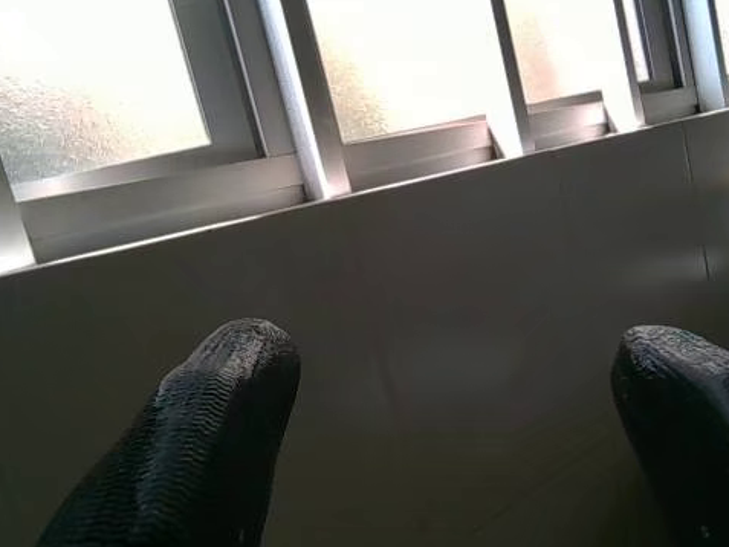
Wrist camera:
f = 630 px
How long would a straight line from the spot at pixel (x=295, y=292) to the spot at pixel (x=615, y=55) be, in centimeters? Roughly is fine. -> 46 centimeters.
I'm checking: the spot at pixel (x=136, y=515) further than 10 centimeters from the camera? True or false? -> False.
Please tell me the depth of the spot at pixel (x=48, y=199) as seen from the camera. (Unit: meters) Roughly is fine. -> 0.35 meters.
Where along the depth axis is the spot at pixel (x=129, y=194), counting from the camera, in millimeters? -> 376 millimeters.
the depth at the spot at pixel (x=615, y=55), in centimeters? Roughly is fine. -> 61 centimeters.
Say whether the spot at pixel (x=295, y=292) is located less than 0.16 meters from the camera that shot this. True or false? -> False.
